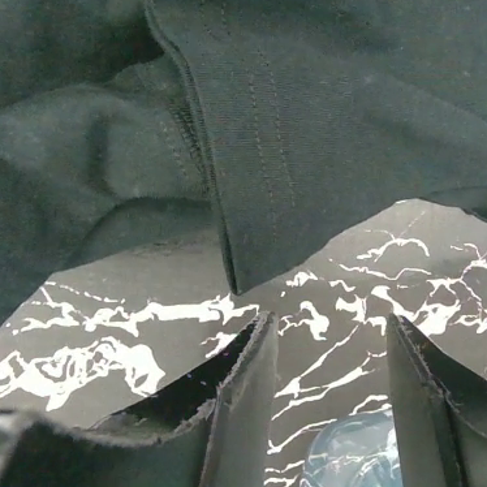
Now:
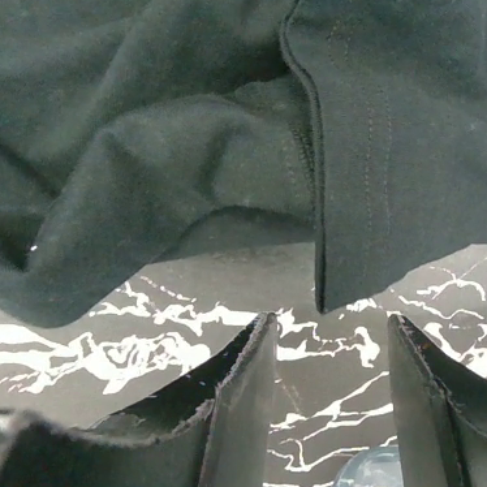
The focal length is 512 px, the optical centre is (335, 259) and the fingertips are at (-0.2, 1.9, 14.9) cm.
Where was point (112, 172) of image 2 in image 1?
out of view
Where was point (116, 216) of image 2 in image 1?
[1, 228]
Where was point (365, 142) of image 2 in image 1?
[250, 111]
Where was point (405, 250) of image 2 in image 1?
[319, 217]
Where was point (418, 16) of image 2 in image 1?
out of view
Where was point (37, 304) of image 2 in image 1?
out of view
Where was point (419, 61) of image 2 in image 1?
[308, 18]
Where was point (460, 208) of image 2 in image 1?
[374, 166]
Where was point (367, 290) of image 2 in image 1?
[283, 264]
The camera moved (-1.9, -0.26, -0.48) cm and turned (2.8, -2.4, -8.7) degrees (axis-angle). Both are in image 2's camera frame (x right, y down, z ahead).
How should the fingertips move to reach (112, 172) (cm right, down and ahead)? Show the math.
In image 1: out of view, so can't triangulate
Depth by eye ≈ 13.6 cm
Right of the camera = (x - centre x) * depth / focal length = (112 - 335) * 13.6 / 512 = -5.9 cm
Down from the camera = (y - centre y) * depth / focal length = (172 - 259) * 13.6 / 512 = -2.3 cm
Offset = (right, down, depth) - fingertips = (-5.9, -2.3, 13.6) - (-0.2, 1.9, 14.9) = (-5.7, -4.2, -1.3) cm
Between the fingers? no
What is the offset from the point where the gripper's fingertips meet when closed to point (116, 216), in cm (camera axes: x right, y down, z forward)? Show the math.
In image 1: (1, 228)
Lens distortion: small
Corrected for the turn = (1, 228) rotated by (-2.8, 2.4, 8.7) degrees = (38, 206)
Disparity in x = 38 - 116 = -78 px
Pixels from centre = 38 - 335 = -297 px
Depth = (focal length * move right - pixels from centre * move ahead) / disparity = (512 * (-1.9) - (-297) * (-0.48)) / (-78) = (-972.8 - 142.56) / (-78) = -1115.36 / (-78) = 14.3 cm
Right of the camera = (x - centre x) * depth / focal length = (116 - 335) * 14.3 / 512 = -6.1 cm
Down from the camera = (y - centre y) * depth / focal length = (216 - 259) * 14.3 / 512 = -1.2 cm
Offset = (right, down, depth) - fingertips = (-6.1, -1.2, 14.3) - (-0.2, 1.9, 14.9) = (-5.9, -3.1, -0.6) cm
Between the fingers? no
